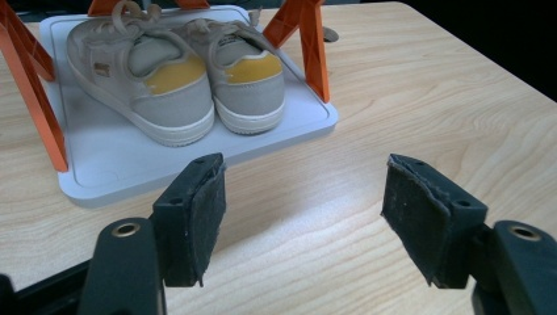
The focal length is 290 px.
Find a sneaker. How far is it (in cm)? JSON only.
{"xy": [139, 71], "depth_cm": 20.1}
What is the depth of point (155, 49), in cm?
21.0
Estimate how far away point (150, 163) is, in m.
0.221
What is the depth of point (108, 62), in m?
0.211
